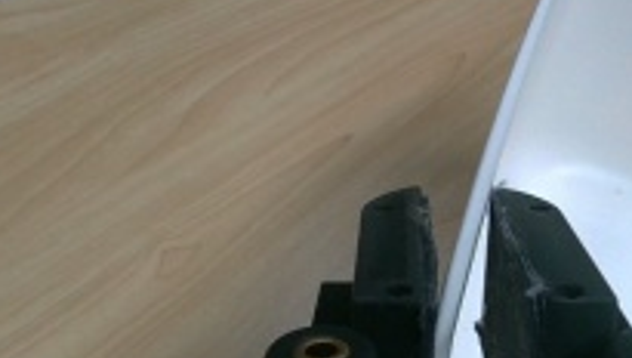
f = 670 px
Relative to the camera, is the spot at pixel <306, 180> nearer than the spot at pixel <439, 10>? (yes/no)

yes

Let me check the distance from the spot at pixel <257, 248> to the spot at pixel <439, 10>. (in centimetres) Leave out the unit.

20.5

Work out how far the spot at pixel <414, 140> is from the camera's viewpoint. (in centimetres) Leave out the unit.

31.9

